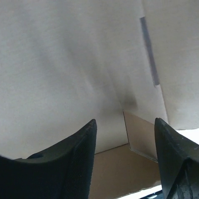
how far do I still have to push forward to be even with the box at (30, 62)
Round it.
approx. 5 centimetres
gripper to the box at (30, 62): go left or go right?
left
